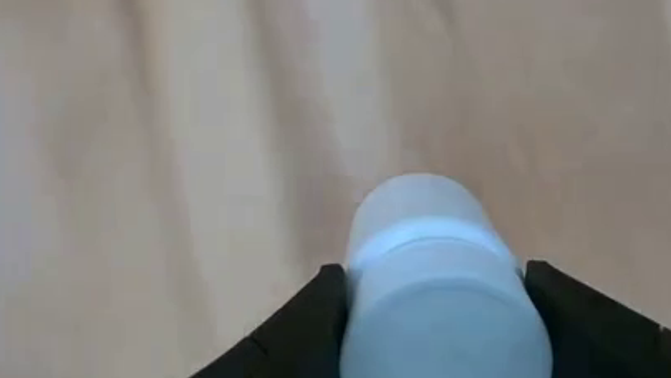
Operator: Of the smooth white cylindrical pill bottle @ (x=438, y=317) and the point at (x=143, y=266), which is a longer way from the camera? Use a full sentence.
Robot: As for the smooth white cylindrical pill bottle @ (x=438, y=317) and the point at (x=143, y=266), the farther away is the point at (x=143, y=266).
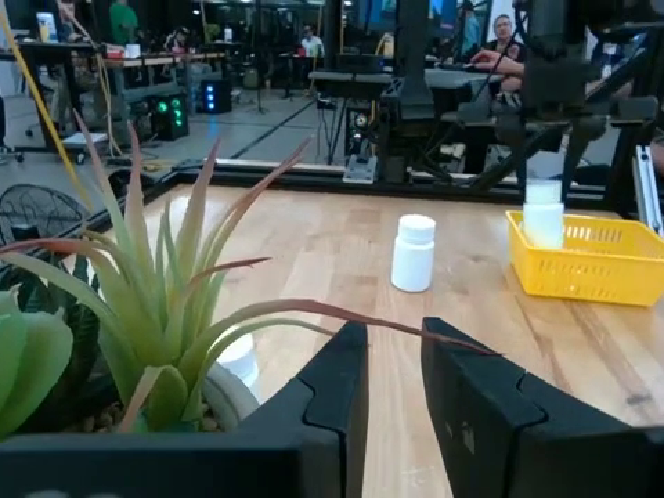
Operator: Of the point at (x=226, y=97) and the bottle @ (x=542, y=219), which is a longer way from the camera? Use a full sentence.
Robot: As for the point at (x=226, y=97) and the bottle @ (x=542, y=219), the farther away is the point at (x=226, y=97).
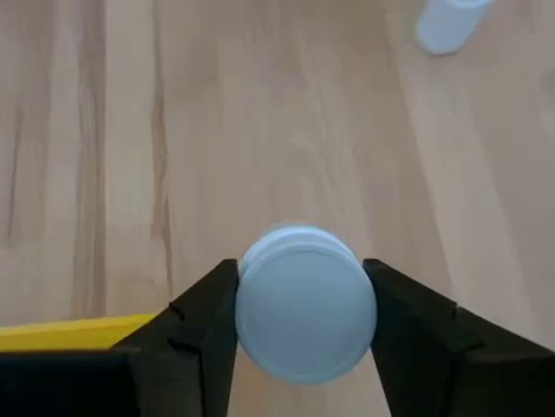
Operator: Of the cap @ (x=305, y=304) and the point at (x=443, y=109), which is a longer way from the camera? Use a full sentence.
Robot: As for the cap @ (x=305, y=304) and the point at (x=443, y=109), the farther away is the point at (x=443, y=109).
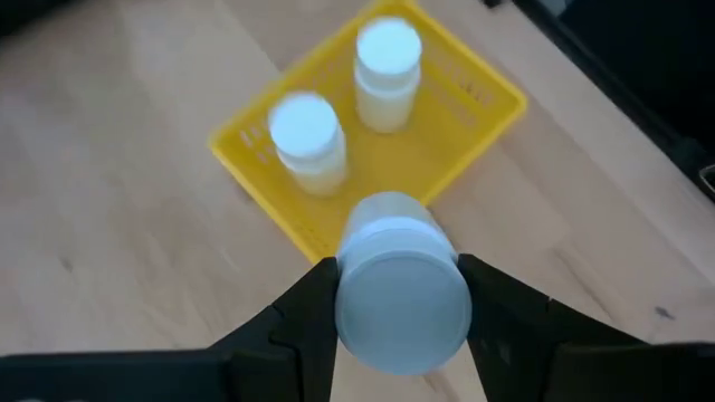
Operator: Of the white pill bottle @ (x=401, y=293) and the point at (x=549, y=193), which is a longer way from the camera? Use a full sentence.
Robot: As for the white pill bottle @ (x=401, y=293) and the point at (x=549, y=193), the farther away is the point at (x=549, y=193).
